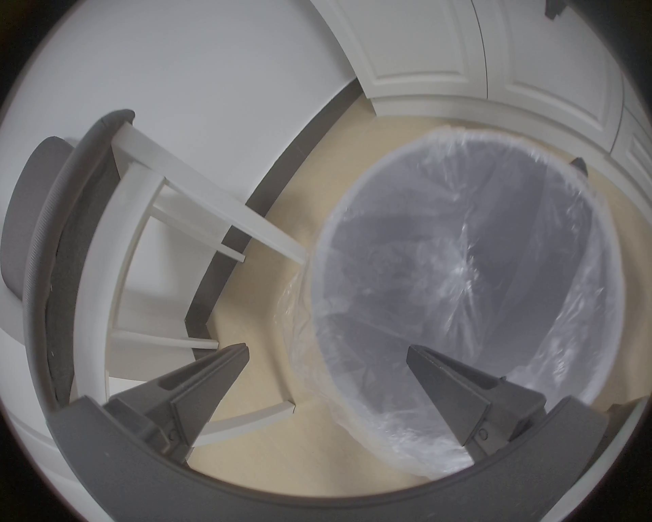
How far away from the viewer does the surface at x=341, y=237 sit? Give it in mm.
139
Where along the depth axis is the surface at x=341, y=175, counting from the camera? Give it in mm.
512
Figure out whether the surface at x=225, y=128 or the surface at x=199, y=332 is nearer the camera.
surface at x=225, y=128
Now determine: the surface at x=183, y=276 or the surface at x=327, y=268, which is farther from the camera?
surface at x=183, y=276
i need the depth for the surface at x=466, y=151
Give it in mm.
103
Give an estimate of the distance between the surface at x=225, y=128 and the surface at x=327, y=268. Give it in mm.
584
